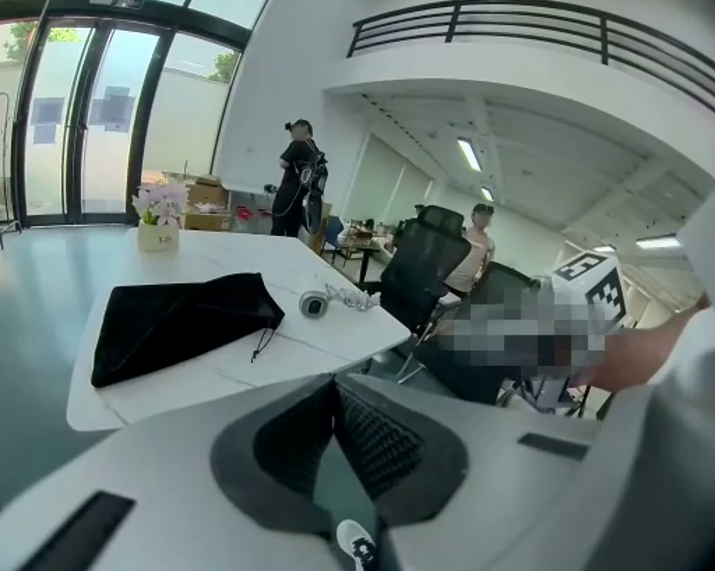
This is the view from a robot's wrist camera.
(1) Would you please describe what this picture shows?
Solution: A wide-angle view of a bright indoor room with a white table holding a few items, office chairs, two people in the background, glass doors on the left and a railed balcony above.
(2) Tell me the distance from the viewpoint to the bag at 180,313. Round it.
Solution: Somewhere near 1 ft.
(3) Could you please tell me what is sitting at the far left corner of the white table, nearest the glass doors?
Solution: A pot of pale pink flowers
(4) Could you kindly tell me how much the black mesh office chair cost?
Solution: Sorry, the photo can't show its price.
